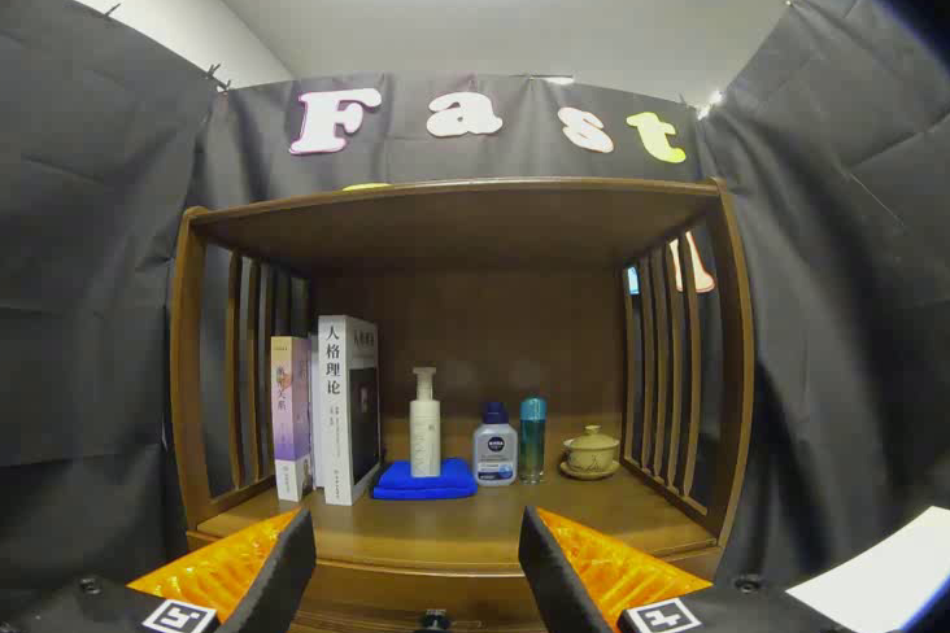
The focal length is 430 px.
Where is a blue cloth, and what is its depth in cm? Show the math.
Position in the image: (452, 483)
Edges: (378, 483), (471, 476)
Size in the image = √((471 − 378)² + (483 − 476)²) = 93 px
Real size ≈ 12.1 cm
Depth = focal length × real size ÷ size in the image = 430 × 12.1 ÷ 93 = 55.9 cm
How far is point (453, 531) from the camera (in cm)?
40.9
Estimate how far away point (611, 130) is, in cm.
121.6
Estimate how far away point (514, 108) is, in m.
1.200
